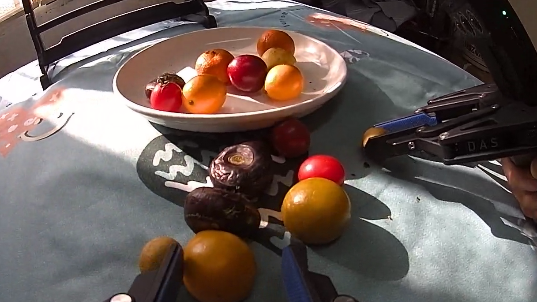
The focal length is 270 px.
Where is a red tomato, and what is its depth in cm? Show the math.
Pixel: (321, 169)
Edges: (299, 166), (344, 171)
Apparent size = √((344 - 299)² + (171 - 166)²) = 45 px
Actual size ≈ 3.0 cm
Distance from the camera = focal length × actual size / apparent size = 270 × 3.0 / 45 = 18.0 cm
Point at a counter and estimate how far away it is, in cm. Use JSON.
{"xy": [32, 210], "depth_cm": 18.4}
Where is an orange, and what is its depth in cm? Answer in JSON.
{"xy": [219, 267], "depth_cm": 12.1}
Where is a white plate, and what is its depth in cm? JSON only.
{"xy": [320, 78], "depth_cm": 27.9}
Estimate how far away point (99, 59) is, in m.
0.394
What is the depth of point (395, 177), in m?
0.186
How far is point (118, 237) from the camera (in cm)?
16.7
